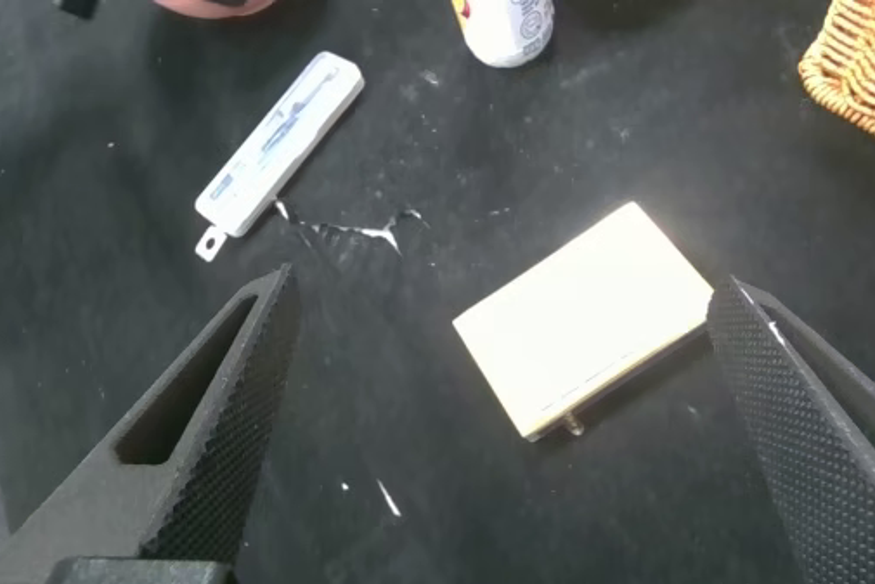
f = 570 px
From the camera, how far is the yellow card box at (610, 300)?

around 23.6 cm

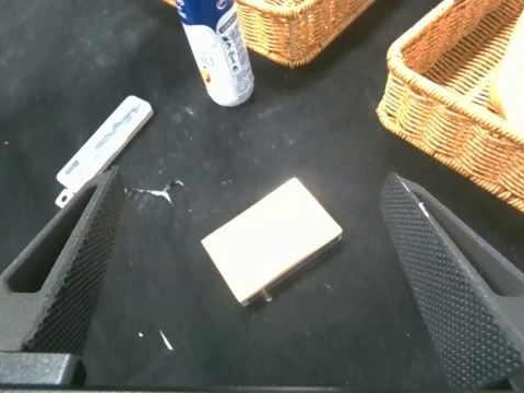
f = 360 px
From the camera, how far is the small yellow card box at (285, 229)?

around 28.4 cm

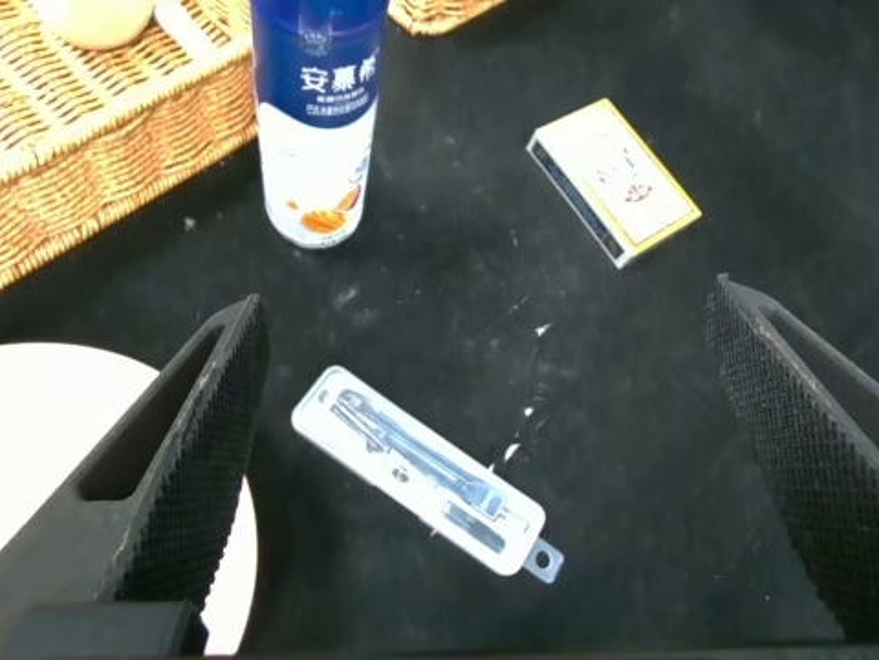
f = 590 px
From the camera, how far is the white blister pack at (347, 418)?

around 27.6 cm

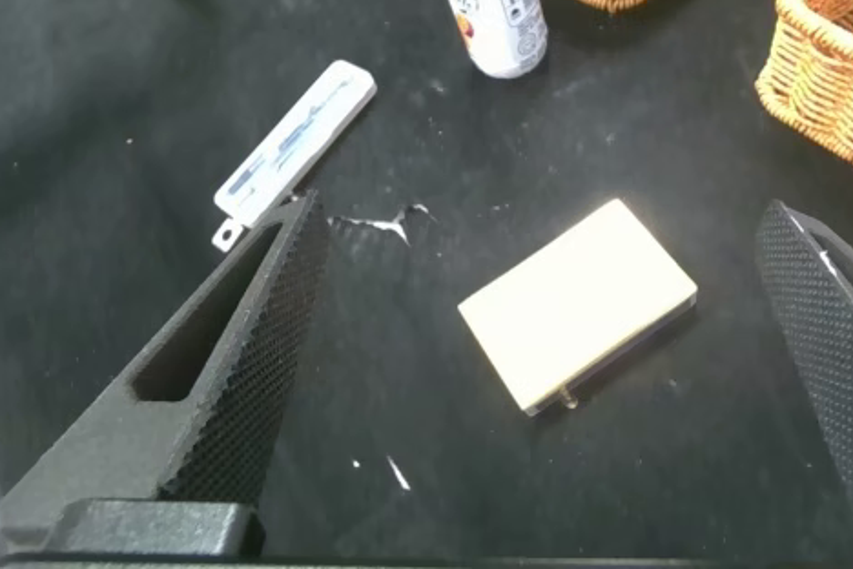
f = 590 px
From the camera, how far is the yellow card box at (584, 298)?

around 27.9 cm

